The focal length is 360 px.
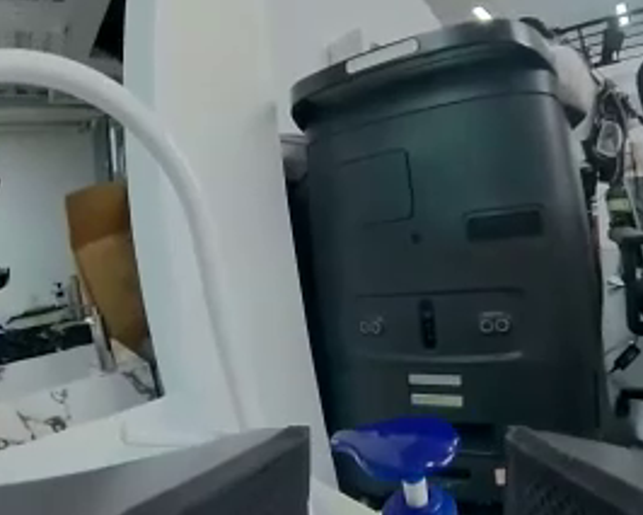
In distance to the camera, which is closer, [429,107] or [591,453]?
[591,453]

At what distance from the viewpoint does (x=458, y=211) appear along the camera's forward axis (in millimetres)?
552

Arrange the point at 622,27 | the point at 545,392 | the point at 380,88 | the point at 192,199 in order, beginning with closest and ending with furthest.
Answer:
the point at 192,199, the point at 545,392, the point at 380,88, the point at 622,27

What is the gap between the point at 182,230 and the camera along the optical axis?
57.5 centimetres

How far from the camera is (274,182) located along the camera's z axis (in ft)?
2.271

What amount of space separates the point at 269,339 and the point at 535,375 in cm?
46.8

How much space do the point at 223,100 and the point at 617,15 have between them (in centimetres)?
595.5

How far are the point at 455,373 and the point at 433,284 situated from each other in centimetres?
16.2

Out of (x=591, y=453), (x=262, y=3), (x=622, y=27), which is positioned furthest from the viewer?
(x=622, y=27)

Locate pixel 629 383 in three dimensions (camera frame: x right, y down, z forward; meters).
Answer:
(1.023, 0.442, 0.930)

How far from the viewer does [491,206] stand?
52.3 centimetres

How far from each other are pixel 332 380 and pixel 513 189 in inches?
20.30

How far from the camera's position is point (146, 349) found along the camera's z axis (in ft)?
5.246

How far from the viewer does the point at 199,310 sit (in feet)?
1.924

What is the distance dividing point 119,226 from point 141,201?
1057 millimetres

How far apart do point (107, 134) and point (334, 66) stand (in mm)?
2113

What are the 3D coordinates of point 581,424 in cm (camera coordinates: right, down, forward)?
(43.1, 29.3, 49.2)

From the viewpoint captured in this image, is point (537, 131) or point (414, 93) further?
point (414, 93)

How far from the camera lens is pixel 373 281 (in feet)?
2.167

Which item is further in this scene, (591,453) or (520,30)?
(520,30)

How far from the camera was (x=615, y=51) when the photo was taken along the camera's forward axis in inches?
142.33

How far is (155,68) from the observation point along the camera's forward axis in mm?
544

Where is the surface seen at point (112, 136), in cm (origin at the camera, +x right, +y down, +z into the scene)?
(-130.7, -72.7, 212.1)
